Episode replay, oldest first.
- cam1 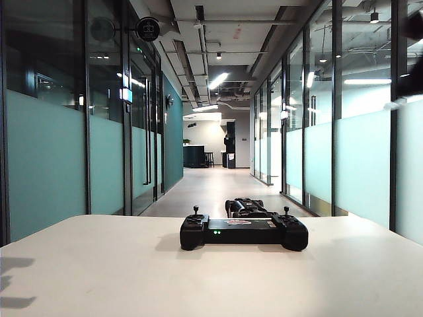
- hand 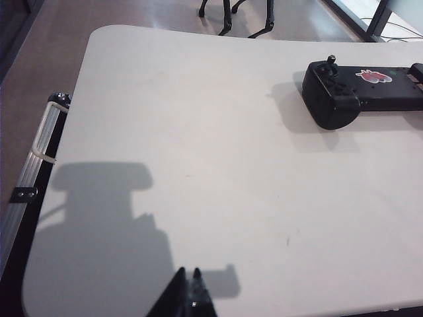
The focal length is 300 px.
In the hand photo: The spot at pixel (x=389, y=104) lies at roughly 395 millimeters from the camera.
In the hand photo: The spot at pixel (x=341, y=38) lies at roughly 2194 millimeters from the camera.
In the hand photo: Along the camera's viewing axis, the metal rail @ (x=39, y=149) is 554 millimeters out.
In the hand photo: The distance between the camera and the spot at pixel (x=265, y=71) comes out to 455 millimeters.
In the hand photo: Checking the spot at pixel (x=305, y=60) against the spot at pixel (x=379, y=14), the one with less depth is the spot at pixel (x=305, y=60).
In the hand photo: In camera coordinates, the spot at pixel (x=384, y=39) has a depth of 2146 millimeters.
